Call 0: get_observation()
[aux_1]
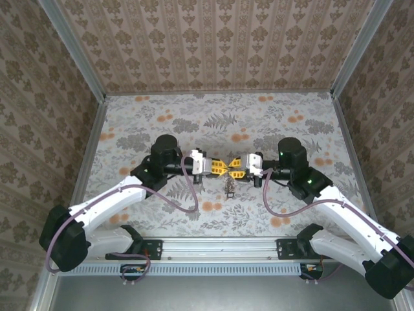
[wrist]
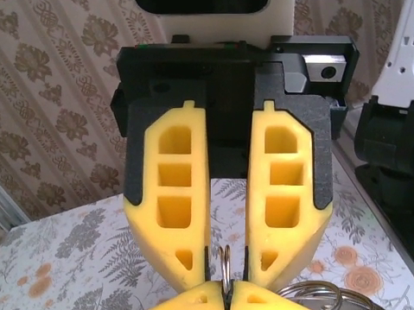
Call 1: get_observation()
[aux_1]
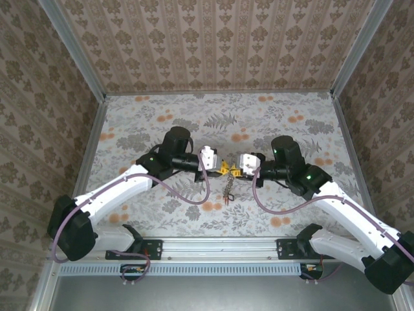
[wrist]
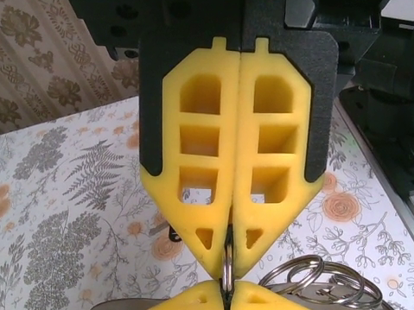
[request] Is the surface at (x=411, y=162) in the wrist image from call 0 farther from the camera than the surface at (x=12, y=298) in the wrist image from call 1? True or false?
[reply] False.
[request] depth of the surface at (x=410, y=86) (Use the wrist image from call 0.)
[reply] 34 cm.
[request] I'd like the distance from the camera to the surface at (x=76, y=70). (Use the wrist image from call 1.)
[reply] 68 cm.
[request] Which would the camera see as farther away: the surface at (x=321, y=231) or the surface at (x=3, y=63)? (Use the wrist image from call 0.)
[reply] The surface at (x=3, y=63).
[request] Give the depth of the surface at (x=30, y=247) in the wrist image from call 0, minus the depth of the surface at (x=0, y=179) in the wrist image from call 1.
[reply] 9 cm.
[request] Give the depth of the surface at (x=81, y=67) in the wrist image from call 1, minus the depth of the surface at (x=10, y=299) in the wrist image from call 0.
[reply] 12 cm.
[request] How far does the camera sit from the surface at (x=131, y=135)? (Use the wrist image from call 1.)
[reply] 57 cm.
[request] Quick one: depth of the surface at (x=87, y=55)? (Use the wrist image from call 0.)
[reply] 64 cm.
